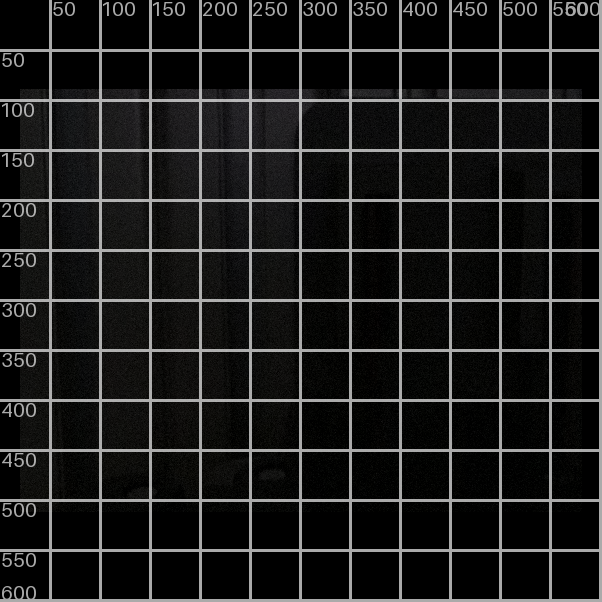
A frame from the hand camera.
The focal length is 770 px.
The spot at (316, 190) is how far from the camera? 16.4 centimetres.
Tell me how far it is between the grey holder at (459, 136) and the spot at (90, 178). 8.3 centimetres.
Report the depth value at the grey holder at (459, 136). 16.2 centimetres.
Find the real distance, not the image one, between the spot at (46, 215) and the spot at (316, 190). 6.3 centimetres.
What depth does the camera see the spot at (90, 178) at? 17.4 centimetres.
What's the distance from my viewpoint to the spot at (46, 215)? 17.6 centimetres.
